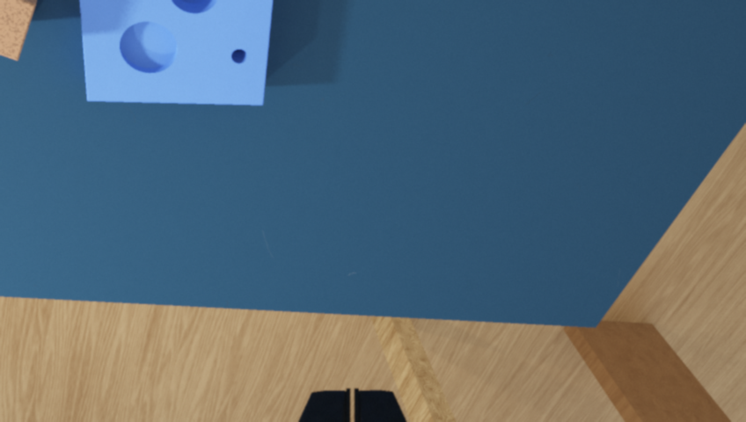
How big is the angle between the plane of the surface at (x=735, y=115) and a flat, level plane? 0 degrees
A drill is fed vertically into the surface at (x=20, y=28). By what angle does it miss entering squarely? 1 degree
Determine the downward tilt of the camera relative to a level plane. 48 degrees
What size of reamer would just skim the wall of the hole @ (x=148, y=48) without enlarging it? 3.3 centimeters
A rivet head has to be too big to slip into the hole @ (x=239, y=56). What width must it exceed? 1.0 centimeters
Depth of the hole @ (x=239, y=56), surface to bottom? 1.7 centimeters
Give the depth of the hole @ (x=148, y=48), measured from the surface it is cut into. 0.7 centimeters
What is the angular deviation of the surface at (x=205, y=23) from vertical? 90 degrees
